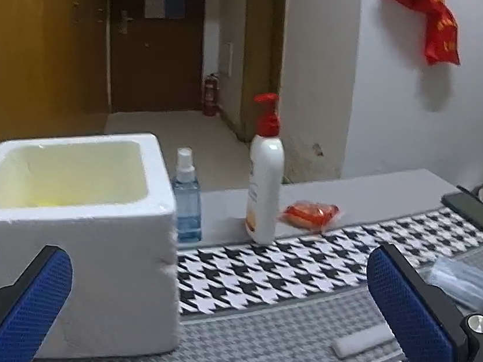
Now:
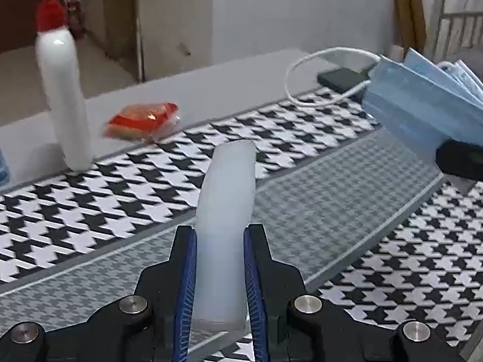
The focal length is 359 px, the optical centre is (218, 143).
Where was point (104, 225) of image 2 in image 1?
[284, 286]
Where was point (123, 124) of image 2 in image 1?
[297, 215]
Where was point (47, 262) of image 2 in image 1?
[240, 305]
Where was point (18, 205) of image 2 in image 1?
[212, 260]
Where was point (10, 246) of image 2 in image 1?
[207, 288]
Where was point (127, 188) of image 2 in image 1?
[301, 264]
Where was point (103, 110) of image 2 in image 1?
[275, 200]
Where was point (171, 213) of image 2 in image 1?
[333, 286]
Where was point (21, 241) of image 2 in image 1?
[217, 286]
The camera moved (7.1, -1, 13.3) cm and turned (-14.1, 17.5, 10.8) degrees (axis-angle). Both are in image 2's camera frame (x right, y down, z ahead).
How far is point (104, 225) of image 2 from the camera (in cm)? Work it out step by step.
Match in image 1: (284, 286)
Lens distortion: too large to triangulate
Estimated depth ≈ 29.6 cm
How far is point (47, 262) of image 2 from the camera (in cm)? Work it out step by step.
Match in image 1: (240, 305)
Lens distortion: too large to triangulate
Estimated depth ≈ 25.7 cm
